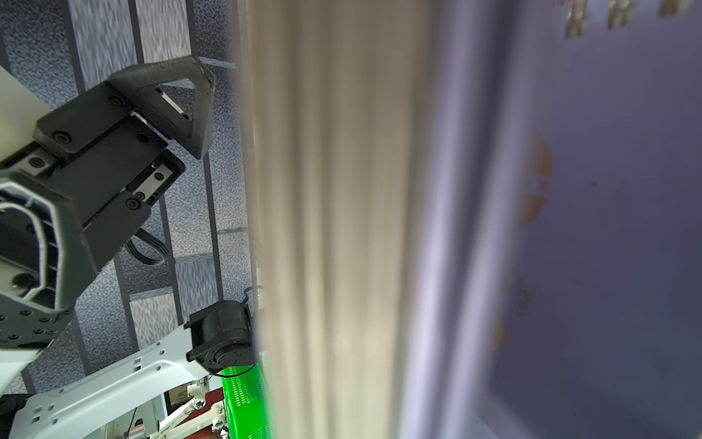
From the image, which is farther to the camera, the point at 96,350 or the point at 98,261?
the point at 96,350

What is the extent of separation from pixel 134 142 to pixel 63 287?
0.320 ft

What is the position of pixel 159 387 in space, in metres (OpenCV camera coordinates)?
(-0.248, 0.204, 0.346)

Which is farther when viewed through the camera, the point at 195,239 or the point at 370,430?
the point at 195,239

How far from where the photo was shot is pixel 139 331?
636 millimetres

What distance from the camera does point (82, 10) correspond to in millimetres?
490

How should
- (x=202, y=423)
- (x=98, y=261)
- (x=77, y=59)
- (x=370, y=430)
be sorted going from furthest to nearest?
(x=202, y=423) → (x=77, y=59) → (x=98, y=261) → (x=370, y=430)

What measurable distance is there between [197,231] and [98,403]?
1.253 feet

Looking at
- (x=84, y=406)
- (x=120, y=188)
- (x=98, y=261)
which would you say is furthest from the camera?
(x=84, y=406)

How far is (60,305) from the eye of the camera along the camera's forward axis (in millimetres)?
132

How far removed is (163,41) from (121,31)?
0.06m

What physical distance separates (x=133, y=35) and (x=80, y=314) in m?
0.54

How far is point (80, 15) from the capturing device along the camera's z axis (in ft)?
1.60

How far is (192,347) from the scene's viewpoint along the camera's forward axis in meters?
0.35

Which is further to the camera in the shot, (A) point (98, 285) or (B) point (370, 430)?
(A) point (98, 285)

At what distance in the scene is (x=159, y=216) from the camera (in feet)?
1.99

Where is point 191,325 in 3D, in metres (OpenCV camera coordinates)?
(-0.221, 0.138, 0.372)

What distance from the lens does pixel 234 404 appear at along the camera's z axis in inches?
26.42

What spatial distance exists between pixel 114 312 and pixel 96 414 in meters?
0.36

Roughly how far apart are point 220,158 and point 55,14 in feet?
1.05

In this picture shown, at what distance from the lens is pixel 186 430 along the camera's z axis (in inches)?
45.61

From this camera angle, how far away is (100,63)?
1.691 feet

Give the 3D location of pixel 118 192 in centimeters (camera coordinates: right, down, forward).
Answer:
(-14.5, -1.5, 17.0)
